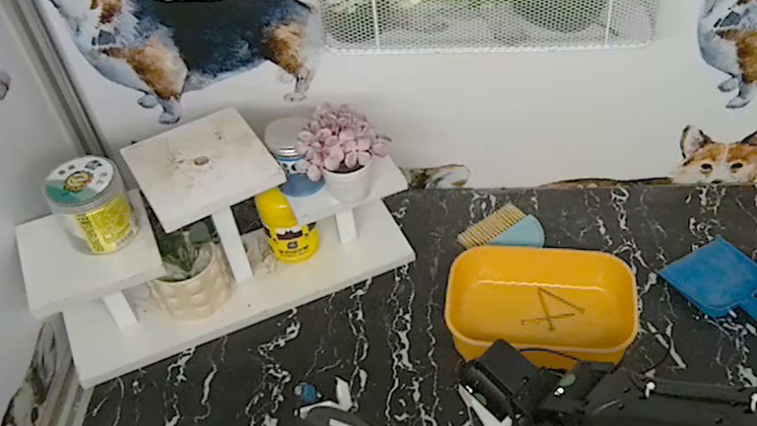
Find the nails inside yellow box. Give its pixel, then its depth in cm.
(577, 307), 110.1 cm
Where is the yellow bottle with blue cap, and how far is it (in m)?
(292, 241), 1.095 m
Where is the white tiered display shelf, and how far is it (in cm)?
(236, 247), 106.0 cm
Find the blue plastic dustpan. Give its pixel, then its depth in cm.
(721, 279), 113.4 cm
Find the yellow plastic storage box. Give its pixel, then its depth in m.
(569, 307), 1.100 m
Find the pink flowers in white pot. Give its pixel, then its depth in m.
(338, 148), 0.929 m
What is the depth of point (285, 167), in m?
0.969
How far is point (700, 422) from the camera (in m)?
0.583
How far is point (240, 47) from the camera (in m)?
1.077
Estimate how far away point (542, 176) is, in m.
1.266
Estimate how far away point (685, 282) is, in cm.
112.4
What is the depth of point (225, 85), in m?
1.117
